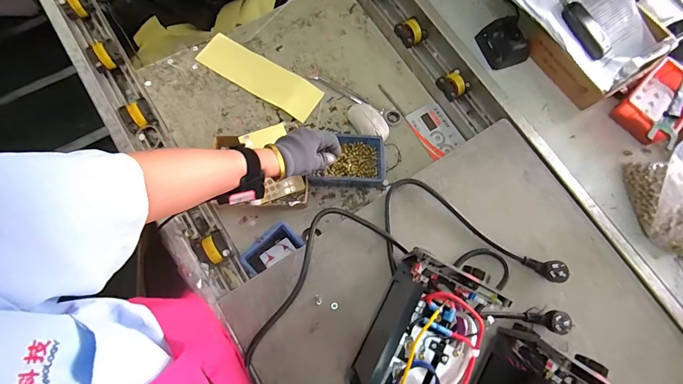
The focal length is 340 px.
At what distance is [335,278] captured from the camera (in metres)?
0.543

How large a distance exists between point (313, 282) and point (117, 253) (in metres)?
0.290

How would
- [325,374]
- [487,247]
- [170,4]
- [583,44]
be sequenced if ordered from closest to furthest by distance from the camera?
[325,374] < [487,247] < [583,44] < [170,4]

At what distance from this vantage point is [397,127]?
0.704 m

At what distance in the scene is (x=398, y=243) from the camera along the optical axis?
549 mm

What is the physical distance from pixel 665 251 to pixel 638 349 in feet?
0.561

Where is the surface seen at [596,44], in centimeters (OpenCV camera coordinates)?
(48.6, -28.2, 65.5)

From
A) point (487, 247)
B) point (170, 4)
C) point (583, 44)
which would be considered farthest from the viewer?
point (170, 4)

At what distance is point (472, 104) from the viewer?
0.693 m

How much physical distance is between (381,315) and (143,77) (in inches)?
25.35

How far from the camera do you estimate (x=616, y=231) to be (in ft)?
1.903

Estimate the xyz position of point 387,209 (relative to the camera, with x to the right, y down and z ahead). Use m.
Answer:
(0.077, 0.030, 0.572)

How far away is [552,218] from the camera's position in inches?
23.38

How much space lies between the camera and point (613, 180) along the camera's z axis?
24.10 inches

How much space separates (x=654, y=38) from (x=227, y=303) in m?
0.922

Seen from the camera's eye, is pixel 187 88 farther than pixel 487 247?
Yes

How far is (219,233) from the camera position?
1.879 feet

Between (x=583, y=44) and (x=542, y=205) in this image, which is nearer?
(x=542, y=205)

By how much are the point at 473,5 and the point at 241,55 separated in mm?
501

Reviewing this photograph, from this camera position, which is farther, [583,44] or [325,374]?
[583,44]

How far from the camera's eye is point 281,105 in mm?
701

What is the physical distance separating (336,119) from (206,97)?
0.267m

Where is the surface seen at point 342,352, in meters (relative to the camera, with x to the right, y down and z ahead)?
(0.001, 0.239, 0.506)
